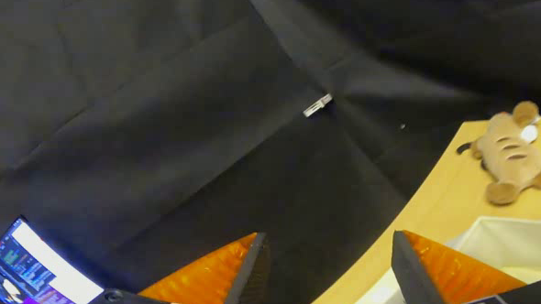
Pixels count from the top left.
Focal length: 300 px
Prompt: How much farther from the viewer is the spot at (194, 6) than the plush toy at pixel (510, 151), in centimeters? Round it.
Response: 46 cm

Prompt: How much farther from the viewer is the spot at (377, 190) than the spot at (147, 166), in centimeters? Round it.
Response: 15 cm

Prompt: camera to the spot at (431, 264) distance pls
Measure in centimeters. Round it.
Response: 10 cm

Prompt: Give the depth of the spot at (204, 37) relative to the camera. Measure in centimeters. Round it.
Response: 85 cm

Prompt: Give the depth of the spot at (242, 5) relative to the camera. Measure in centimeters. Round it.
Response: 88 cm

Prompt: Give me the depth of the spot at (238, 178). Measure in centimeters. Round it.
Response: 85 cm

